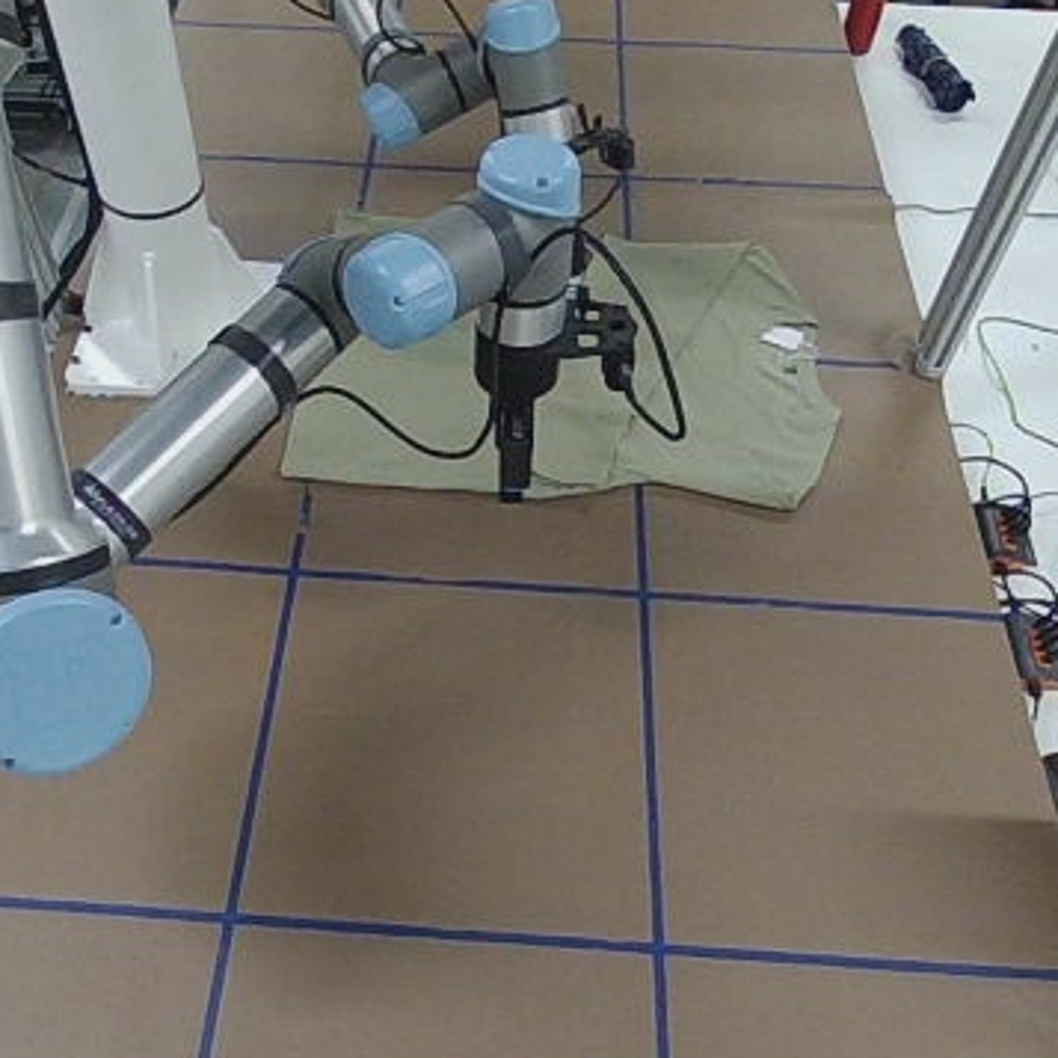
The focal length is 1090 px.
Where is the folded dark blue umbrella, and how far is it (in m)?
(949, 90), 1.966 m
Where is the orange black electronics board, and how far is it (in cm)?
(1038, 629), 128.3 cm
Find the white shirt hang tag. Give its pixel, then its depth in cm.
(780, 336), 147.3 cm
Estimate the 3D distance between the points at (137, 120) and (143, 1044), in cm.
93.6
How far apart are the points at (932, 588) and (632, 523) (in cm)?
34.3
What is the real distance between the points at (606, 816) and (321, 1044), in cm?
34.2
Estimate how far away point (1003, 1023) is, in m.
0.97
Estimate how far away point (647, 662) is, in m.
1.18
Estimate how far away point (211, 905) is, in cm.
102.6
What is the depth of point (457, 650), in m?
1.19
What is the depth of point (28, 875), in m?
1.04
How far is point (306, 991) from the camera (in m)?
0.98
